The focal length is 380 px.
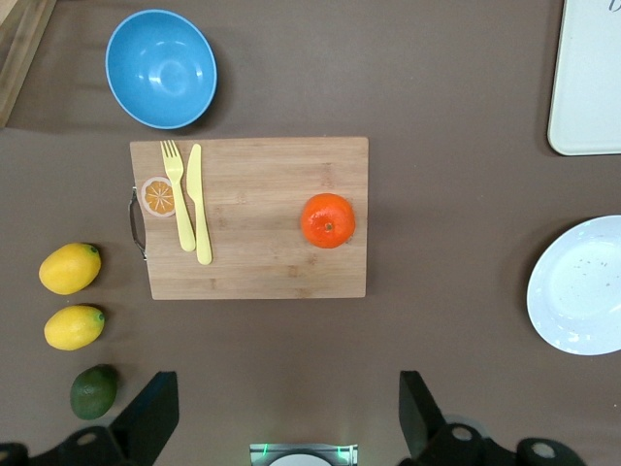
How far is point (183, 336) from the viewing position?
1.987ft

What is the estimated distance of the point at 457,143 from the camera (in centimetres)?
52.5

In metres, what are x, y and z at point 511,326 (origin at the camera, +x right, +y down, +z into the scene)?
(0.319, 0.144, 0.602)

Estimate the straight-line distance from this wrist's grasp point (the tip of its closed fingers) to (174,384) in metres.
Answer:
0.05

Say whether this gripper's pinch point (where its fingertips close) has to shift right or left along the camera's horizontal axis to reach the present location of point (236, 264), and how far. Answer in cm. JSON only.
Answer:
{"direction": "left", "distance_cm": 10.5}

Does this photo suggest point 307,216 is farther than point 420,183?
No

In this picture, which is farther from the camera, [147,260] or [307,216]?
[147,260]

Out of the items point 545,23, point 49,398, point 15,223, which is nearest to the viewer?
point 545,23

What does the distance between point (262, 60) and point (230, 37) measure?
50 millimetres

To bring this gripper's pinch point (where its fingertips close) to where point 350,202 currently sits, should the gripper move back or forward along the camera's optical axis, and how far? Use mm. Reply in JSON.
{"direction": "forward", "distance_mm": 371}

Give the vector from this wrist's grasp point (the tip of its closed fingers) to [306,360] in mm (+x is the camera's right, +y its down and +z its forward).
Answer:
(-2, 140, 453)

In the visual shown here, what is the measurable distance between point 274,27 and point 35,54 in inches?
12.54

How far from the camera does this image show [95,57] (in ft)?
1.63

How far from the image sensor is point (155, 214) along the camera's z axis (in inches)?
21.15

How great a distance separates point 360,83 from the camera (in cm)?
50.4

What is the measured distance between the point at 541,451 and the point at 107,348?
66.4cm

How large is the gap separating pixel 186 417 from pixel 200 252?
12.27 inches

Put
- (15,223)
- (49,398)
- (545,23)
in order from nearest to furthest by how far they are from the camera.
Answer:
1. (545,23)
2. (15,223)
3. (49,398)

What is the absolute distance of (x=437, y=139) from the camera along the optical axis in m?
0.52

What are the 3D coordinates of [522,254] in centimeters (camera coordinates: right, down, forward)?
(31.8, 2.7, 56.9)

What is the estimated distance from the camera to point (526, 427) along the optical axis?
0.66 m

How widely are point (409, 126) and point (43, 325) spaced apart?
0.65 meters

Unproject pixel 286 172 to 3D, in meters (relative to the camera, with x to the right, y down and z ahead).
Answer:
(-0.037, -0.090, 0.523)

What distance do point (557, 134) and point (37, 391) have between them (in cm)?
91.3

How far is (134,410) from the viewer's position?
119mm

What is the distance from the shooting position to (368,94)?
50.8 centimetres
